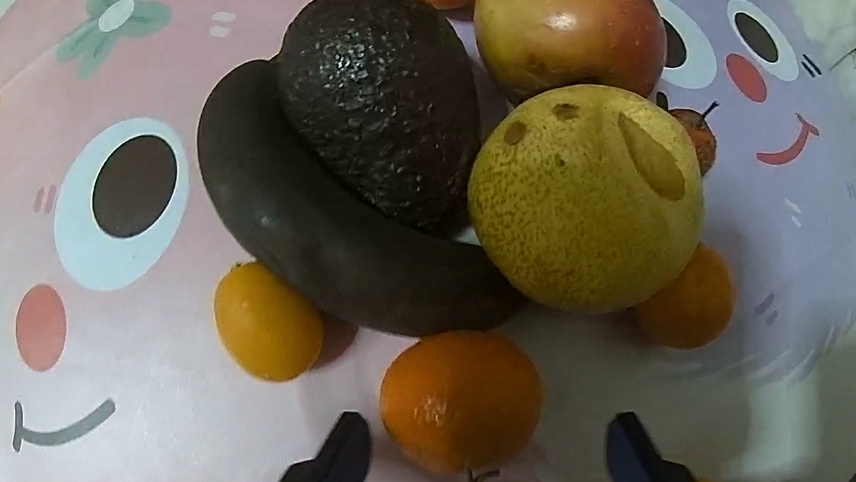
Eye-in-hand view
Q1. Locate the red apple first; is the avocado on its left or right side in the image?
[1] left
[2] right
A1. [1]

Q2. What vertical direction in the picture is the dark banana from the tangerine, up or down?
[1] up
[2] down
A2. [1]

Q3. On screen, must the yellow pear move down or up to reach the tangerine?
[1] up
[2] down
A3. [2]

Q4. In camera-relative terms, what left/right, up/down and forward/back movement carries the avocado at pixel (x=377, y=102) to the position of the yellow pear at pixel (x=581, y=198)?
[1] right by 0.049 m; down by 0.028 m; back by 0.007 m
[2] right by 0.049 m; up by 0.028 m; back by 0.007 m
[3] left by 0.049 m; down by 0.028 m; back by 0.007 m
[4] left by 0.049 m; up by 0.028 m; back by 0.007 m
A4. [1]

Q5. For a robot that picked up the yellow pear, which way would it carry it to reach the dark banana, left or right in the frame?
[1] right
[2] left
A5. [2]

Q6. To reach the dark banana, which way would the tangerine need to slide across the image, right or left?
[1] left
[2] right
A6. [1]

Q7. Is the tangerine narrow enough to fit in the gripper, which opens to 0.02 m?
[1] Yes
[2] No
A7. [2]

